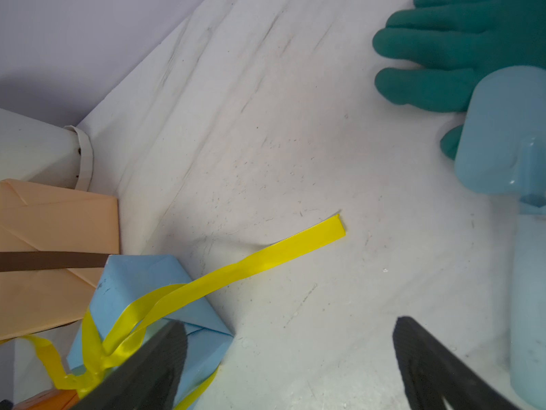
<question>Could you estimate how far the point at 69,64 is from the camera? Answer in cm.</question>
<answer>The camera is 42.4 cm from the point at 69,64.</answer>
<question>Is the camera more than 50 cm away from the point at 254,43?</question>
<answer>No.</answer>
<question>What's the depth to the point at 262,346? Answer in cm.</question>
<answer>About 23.9 cm from the camera.</answer>
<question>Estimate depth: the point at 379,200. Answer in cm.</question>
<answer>19.2 cm from the camera.</answer>
